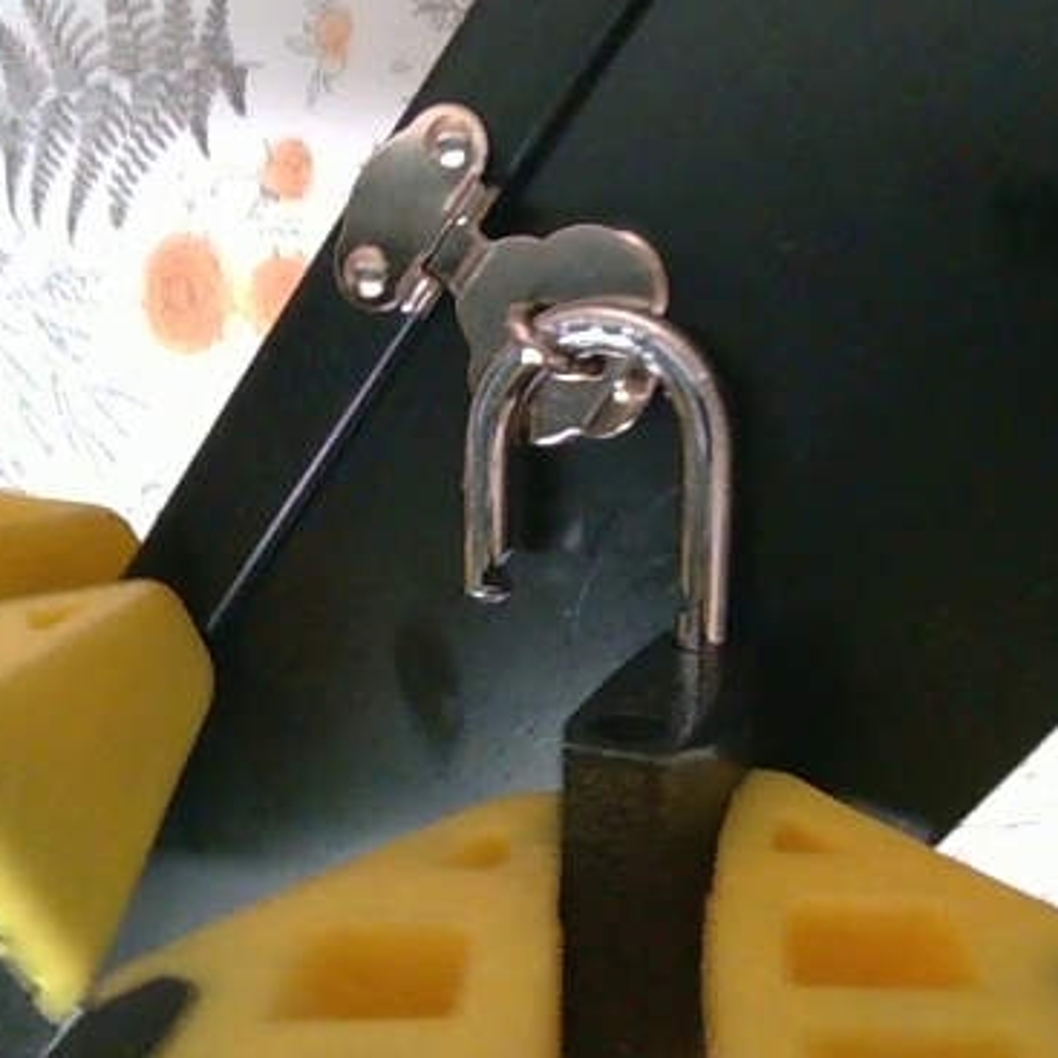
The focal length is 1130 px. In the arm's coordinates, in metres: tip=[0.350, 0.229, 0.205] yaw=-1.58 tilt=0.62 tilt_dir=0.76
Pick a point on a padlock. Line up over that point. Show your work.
Padlock: pixel (641, 776)
Spot straight below the gripper: (974, 555)
Offset right in the picture ≈ 0.009 m, ignoring height (the point only appears left of the landing spot because of the viewpoint)
Offset up in the picture ≈ 0.011 m, ignoring height (the point only appears below the landing spot because of the viewpoint)
Picture right, in the arm's axes = (cos(yaw), sin(yaw)) = (cos(-1.58), sin(-1.58)) = (-0.009, -1.000)
Picture up, in the arm's axes = (-sin(yaw), cos(yaw)) = (1.000, -0.009)
Move = offset right * picture right + offset up * picture up = 0.009 * (-0.009, -1.000) + 0.011 * (1.000, -0.009) = (0.011, -0.009) m
New position = tip + move = (0.350, 0.229) + (0.011, -0.009) = (0.361, 0.220) m
Distance to move = sqrt(0.011^2 + (-0.009)^2) = 0.014 m
Lined up before the move (within 0.02 m)? 0.014 < 0.02, so yes
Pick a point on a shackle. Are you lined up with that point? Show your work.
Shackle: pixel (497, 503)
Spot straight below the gripper: (974, 555)
Offset right in the picture ≈ -0.018 m
Offset up in the picture ≈ 0.027 m
Picture right, in the arm's axes = (cos(yaw), sin(yaw)) = (cos(-1.58), sin(-1.58)) = (-0.009, -1.000)
Picture up, in the arm's axes = (-sin(yaw), cos(yaw)) = (1.000, -0.009)
Move = offset right * picture right + offset up * picture up = -0.018 * (-0.009, -1.000) + 0.027 * (1.000, -0.009) = (0.027, 0.018) m
New position = tip + move = (0.350, 0.229) + (0.027, 0.018) = (0.377, 0.247) m
Distance to move = sqrt(0.027^2 + 0.018^2) = 0.032 m
Lined up (within 0.02 m)? 0.032 >= 0.02, so no
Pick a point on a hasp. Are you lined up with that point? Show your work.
Hasp: pixel (436, 214)
Spot straight below the gripper: (974, 555)
Offset right in the picture ≈ -0.025 m
Offset up in the picture ≈ 0.056 m
Picture right, in the arm's axes = (cos(yaw), sin(yaw)) = (cos(-1.58), sin(-1.58)) = (-0.009, -1.000)
Picture up, in the arm's axes = (-sin(yaw), cos(yaw)) = (1.000, -0.009)
Move = offset right * picture right + offset up * picture up = -0.025 * (-0.009, -1.000) + 0.056 * (1.000, -0.009) = (0.056, 0.024) m
New position = tip + move = (0.350, 0.229) + (0.056, 0.024) = (0.406, 0.253) m
Distance to move = sqrt(0.056^2 + 0.024^2) = 0.061 m
Lined up (within 0.02 m)? 0.061 >= 0.02, so no
